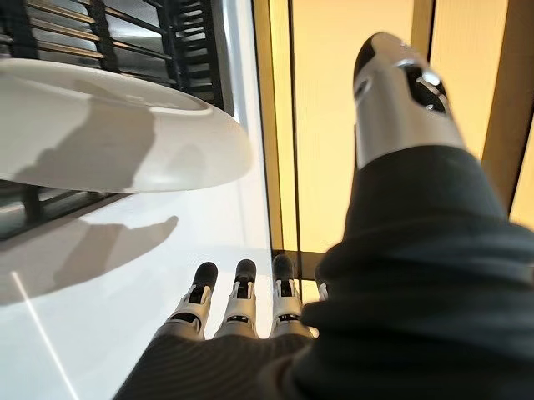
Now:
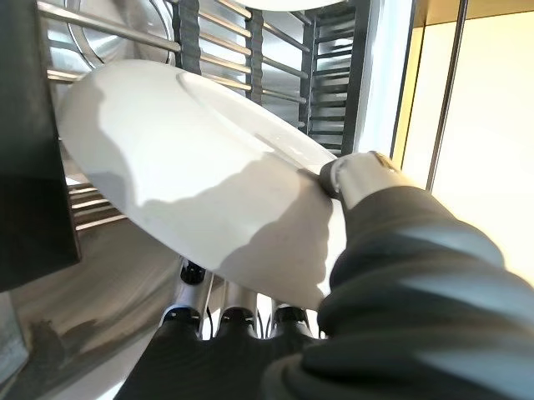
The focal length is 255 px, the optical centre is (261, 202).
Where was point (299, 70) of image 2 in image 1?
[156, 26]
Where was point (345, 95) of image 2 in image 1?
[205, 50]
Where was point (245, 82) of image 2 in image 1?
[94, 34]
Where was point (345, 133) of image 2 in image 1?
[215, 87]
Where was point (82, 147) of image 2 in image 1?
out of view
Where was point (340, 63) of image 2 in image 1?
[196, 20]
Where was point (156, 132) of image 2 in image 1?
out of view
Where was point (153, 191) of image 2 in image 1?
out of view
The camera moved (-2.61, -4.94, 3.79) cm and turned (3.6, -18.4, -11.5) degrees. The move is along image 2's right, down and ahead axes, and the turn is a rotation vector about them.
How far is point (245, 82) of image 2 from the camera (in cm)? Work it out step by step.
Match in image 1: (94, 34)
Lens distortion: small
Corrected for the turn = (94, 34) rotated by (-3.6, 18.4, 11.5) degrees = (225, 56)
Shift in y = 56 − 82 = -26 px
Pixels from centre = 56 − 202 = -146 px
Depth = (focal length × move down − pixels from centre × move ahead) ÷ shift = (255 × (-4.94) − (-146) × 3.79) ÷ (-26) = (-1259.7 − (-553.34)) ÷ (-26) = -706.36 ÷ (-26) = 27.2 cm
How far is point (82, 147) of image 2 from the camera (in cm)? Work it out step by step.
Match in image 1: out of view, so can't triangulate
Estimated depth ≈ 8.0 cm
